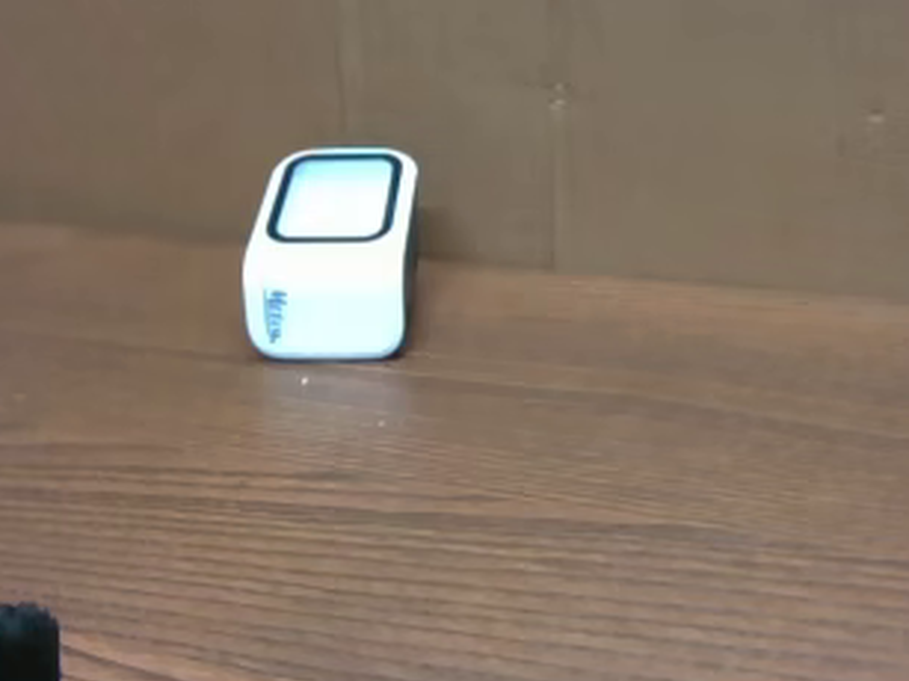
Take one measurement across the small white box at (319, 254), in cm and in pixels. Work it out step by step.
Physical size ≈ 9.3 cm
Edge pixels: (247, 254), (413, 254)
Apparent size = 413 - 247 = 166 px
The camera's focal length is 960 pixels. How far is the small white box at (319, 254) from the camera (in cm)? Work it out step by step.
Depth = focal length * physical size / apparent size = 960 * 9.3 / 166 = 53.8 cm
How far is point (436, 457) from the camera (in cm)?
45.7
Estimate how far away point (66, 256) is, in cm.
70.2
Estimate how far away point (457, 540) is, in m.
0.402
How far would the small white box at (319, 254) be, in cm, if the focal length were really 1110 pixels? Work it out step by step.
Depth = focal length * physical size / apparent size = 1110 * 9.3 / 166 = 62.2 cm
